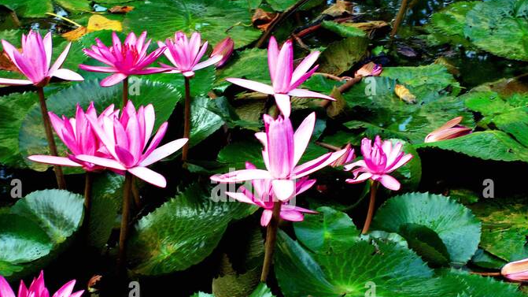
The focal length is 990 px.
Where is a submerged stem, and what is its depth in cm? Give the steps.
Position in the image: (49, 136)
Edges: (38, 85), (62, 189)
Size in pixels = √((62 - 38)² + (189 - 85)²) = 107 px
Real size ≈ 13.6 cm
Depth = focal length · real size / size in pixels = 990 · 13.6 / 107 = 125.8 cm
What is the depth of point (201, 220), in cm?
124.2
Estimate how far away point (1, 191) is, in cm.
144.9
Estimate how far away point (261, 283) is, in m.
1.15
